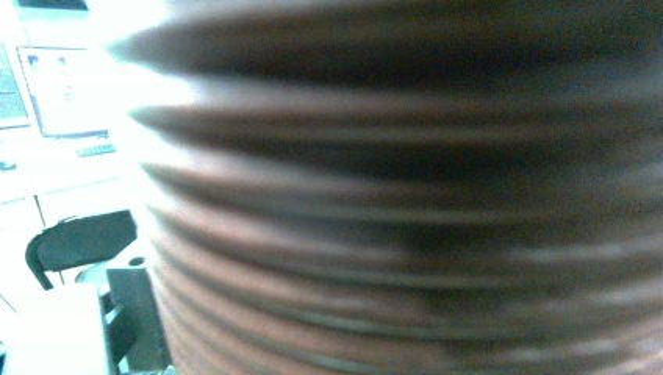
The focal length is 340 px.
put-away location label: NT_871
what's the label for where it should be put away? the put-away label is NT_871.
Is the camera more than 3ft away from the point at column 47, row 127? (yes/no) yes
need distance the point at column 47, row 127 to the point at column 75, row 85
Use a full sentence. Measured in 3D, the distance from the point at column 47, row 127 to the point at column 75, row 85 is 0.7ft.
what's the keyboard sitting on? a white desk
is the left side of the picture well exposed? no, it's overexposed and looks washed out.
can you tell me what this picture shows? a blurry brown ridged object fills most of the view up close, with a bright room behind it that has a desk, a monitor and a dark chair.
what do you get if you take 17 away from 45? 28
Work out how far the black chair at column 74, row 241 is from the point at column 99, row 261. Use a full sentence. Between the black chair at column 74, row 241 and the point at column 99, row 261, the distance is 0.3ft.
